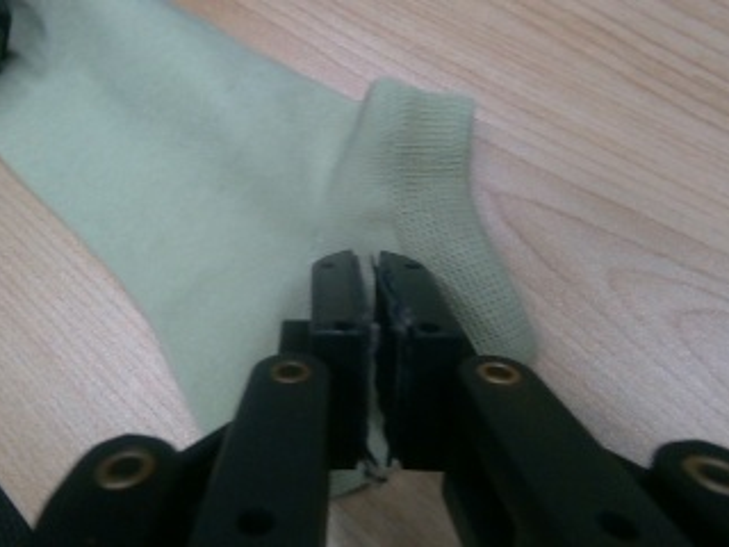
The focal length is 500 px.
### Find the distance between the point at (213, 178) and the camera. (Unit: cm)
11.5

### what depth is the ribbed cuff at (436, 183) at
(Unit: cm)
10.3

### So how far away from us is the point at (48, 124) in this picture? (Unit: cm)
13.4

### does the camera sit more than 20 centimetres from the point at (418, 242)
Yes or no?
no

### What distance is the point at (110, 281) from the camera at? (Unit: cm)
12.1

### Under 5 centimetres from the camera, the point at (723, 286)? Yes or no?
no

